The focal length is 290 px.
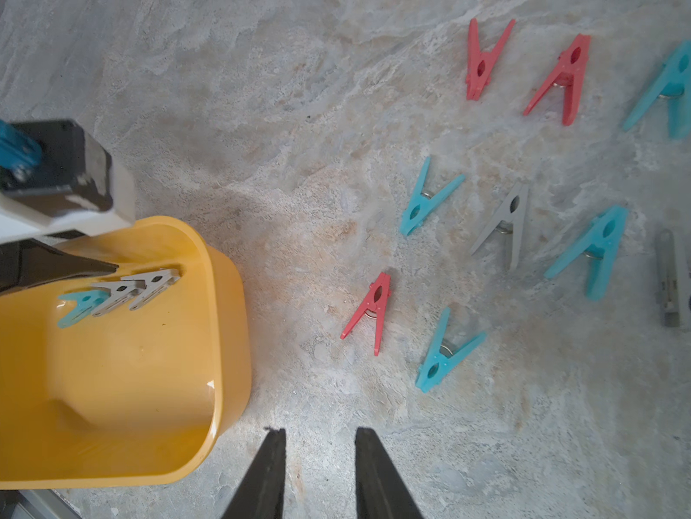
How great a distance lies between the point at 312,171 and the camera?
25.6cm

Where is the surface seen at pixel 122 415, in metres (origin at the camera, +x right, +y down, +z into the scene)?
(-0.205, 0.134, 0.245)

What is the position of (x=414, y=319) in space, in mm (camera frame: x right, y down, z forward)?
(50, 42, 219)

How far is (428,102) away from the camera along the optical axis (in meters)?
0.244

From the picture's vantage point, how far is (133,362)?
0.825 ft

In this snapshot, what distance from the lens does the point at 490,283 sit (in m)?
0.213

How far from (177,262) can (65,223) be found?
0.122 meters

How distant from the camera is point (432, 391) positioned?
208 millimetres

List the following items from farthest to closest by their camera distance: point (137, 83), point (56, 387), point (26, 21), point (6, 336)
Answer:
point (26, 21) > point (137, 83) > point (56, 387) > point (6, 336)

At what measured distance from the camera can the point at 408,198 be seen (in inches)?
9.23

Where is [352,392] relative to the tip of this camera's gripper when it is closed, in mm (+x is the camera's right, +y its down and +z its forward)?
(12, 40, 126)

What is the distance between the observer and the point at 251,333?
0.241 m

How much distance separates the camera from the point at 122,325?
0.845 ft

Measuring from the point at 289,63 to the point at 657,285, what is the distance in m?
0.320

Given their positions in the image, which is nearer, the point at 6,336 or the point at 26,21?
the point at 6,336

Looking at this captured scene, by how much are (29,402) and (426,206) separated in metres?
0.384

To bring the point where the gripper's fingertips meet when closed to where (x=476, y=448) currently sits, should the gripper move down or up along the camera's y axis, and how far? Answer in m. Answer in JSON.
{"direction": "down", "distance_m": 0.063}

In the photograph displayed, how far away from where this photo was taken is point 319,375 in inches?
8.86

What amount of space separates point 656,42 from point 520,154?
10.3 cm

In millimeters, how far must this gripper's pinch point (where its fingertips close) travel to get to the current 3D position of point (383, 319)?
124

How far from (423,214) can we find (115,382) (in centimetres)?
30.6

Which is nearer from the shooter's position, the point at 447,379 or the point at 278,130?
the point at 447,379

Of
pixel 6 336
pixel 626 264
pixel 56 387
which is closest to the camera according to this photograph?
pixel 626 264

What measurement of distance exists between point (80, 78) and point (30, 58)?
0.105 meters

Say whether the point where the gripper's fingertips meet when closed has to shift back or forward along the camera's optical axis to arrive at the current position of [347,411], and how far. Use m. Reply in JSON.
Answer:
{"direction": "forward", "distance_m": 0.124}

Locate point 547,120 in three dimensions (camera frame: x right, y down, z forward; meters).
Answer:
(0.142, -0.091, 0.223)

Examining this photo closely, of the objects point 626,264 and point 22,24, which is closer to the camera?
point 626,264
